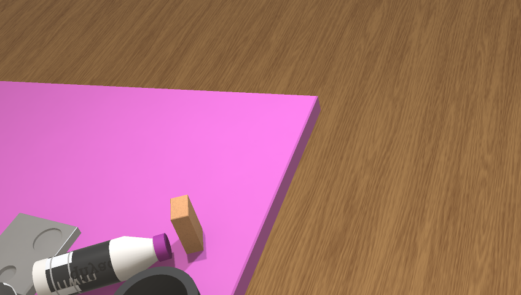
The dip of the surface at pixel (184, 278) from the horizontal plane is 1°.
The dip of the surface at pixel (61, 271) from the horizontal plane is 32°.
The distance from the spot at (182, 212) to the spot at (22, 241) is 0.24 metres.
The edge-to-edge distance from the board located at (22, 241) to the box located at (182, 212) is 0.14 metres.
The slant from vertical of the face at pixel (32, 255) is 90°.
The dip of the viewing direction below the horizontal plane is 41°.
